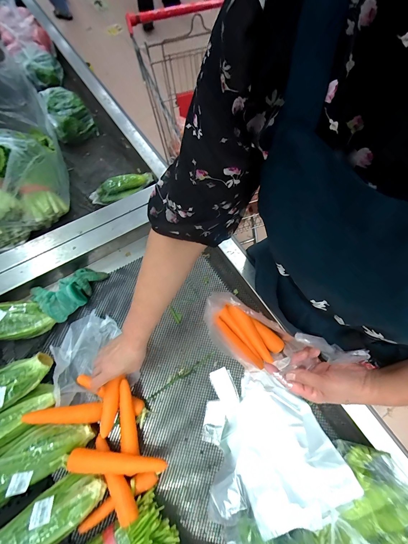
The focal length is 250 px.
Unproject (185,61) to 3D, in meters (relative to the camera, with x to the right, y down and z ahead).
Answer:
(-0.072, -0.807, 0.967)

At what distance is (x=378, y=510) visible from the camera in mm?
488

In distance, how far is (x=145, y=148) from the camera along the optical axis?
83.9 centimetres

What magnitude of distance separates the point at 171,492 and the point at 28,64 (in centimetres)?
172.1

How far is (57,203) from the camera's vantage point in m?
0.710

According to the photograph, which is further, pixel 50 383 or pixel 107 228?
pixel 107 228

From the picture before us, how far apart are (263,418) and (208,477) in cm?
16.5

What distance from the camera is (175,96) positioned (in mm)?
1067

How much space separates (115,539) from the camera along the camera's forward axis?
43.9cm

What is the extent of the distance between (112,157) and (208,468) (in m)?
0.973

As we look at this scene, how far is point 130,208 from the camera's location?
72.5 cm

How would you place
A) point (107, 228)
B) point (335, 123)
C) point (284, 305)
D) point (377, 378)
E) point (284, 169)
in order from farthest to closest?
point (107, 228), point (284, 305), point (377, 378), point (284, 169), point (335, 123)

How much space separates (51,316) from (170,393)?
33.4cm

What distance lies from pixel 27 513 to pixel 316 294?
59.9cm

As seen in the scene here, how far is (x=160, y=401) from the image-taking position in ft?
1.891

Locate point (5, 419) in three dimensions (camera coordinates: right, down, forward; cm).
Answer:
(-37.0, 27.6, 47.1)

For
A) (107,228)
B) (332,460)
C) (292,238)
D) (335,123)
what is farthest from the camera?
(107,228)

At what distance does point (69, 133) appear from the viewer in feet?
2.965

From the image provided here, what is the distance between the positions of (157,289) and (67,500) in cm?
40.3

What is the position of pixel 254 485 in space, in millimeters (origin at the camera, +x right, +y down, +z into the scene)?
(95, 407, 480)

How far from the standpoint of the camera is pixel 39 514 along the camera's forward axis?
16.66 inches

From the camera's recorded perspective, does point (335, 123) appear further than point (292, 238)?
No
